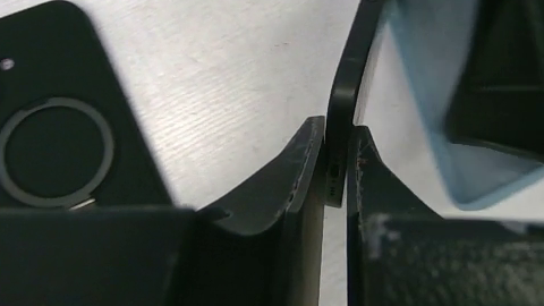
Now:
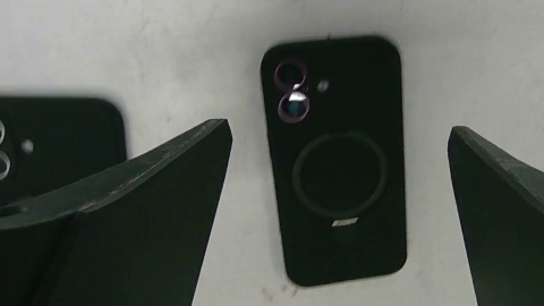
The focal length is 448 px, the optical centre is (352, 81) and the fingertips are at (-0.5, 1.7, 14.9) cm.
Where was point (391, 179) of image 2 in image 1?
[117, 140]
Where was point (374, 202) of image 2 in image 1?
[106, 172]
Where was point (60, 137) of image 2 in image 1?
out of view
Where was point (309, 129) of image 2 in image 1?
[2, 111]
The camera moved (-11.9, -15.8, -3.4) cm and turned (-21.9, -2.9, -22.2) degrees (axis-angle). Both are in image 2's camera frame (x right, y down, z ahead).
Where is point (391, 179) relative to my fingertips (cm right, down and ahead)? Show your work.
In image 1: (117, 140)
Lens distortion: small
Corrected for the turn = (117, 140) rotated by (21.9, 2.9, 22.2) degrees = (160, -123)
Disparity in y = -123 - 179 = -302 px
Pixels from centre = -123 - 81 = -204 px
Depth = (focal length * move down - pixels from centre * move ahead) / disparity = (448 * (-15.8) - (-204) * (-3.4)) / (-302) = (-7078.4 - 693.6) / (-302) = -7772 / (-302) = 25.7 cm
Right of the camera = (x - centre x) * depth / focal length = (391 - 352) * 25.7 / 448 = 2.2 cm
Down from the camera = (y - centre y) * depth / focal length = (179 - 81) * 25.7 / 448 = 5.6 cm
Offset = (right, down, depth) - fingertips = (2.2, 5.6, 25.7) - (-0.5, 1.7, 14.9) = (2.7, 3.9, 10.8) cm
Between the fingers? no
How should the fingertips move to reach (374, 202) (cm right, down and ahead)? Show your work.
In image 1: (106, 172)
Lens distortion: small
Corrected for the turn = (106, 172) rotated by (21.9, 2.9, 22.2) degrees = (143, -94)
Disparity in y = -94 - 202 = -296 px
Pixels from centre = -94 - 81 = -175 px
Depth = (focal length * move down - pixels from centre * move ahead) / disparity = (448 * (-15.8) - (-175) * (-3.4)) / (-296) = (-7078.4 - 595) / (-296) = -7673.4 / (-296) = 25.9 cm
Right of the camera = (x - centre x) * depth / focal length = (374 - 352) * 25.9 / 448 = 1.3 cm
Down from the camera = (y - centre y) * depth / focal length = (202 - 81) * 25.9 / 448 = 7.0 cm
Offset = (right, down, depth) - fingertips = (1.3, 7.0, 25.9) - (-0.5, 1.7, 14.9) = (1.8, 5.3, 11.0) cm
Between the fingers? no
